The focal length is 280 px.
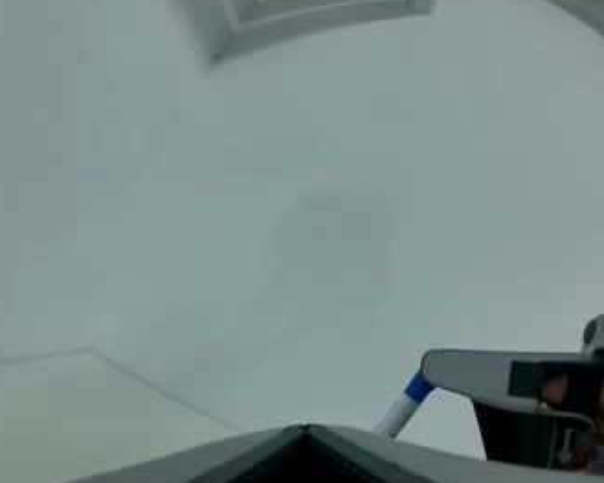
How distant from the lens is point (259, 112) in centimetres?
67.3

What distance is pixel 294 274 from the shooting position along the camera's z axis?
564 millimetres

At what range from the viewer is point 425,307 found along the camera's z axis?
52.4cm

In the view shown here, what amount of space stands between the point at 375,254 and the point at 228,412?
457 mm

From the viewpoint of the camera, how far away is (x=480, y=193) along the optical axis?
0.577 m

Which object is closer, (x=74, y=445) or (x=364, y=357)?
(x=74, y=445)

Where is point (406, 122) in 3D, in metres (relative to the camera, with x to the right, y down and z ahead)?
(0.246, -0.293, 0.636)

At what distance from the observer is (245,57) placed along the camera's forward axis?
73.1cm

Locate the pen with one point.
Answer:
[402, 408]

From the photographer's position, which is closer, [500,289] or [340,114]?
[500,289]

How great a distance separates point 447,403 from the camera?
46.5cm

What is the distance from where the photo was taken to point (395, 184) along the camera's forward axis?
0.597m

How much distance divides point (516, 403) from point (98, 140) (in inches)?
27.89

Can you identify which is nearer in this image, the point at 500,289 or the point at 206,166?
the point at 500,289

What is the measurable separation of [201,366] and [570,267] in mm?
900

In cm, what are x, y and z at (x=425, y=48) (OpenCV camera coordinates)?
(33.8, -56.5, 70.1)

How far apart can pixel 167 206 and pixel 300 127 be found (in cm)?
35.8

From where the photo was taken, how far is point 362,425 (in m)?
0.473
